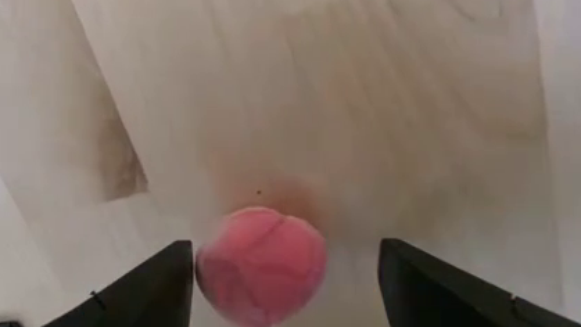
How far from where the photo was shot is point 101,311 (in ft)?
0.21

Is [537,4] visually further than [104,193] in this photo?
No

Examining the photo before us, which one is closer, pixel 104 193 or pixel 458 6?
pixel 458 6

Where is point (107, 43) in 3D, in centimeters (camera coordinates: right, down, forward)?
(-4.4, -2.9, 10.4)

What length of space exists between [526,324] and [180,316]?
0.196ft

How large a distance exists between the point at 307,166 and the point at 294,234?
1.7 cm

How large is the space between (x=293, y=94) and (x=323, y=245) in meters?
0.04

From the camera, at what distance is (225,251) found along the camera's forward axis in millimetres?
101

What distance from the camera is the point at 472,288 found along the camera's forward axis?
3.10 inches

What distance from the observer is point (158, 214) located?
12.0cm

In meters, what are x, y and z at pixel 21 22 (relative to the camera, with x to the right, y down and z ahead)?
(-0.067, -0.035, 0.105)

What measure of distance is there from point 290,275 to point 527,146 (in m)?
0.06

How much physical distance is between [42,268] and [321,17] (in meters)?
0.11

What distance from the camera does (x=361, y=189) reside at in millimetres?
109

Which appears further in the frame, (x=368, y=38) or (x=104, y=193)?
(x=104, y=193)

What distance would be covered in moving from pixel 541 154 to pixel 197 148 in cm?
7.7

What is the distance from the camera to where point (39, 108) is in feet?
0.37

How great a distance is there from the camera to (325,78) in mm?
101

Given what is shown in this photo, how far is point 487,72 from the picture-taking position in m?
0.10

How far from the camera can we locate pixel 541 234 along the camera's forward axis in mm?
108

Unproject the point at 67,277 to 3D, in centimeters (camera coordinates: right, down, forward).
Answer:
(-7.1, 3.7, 13.5)
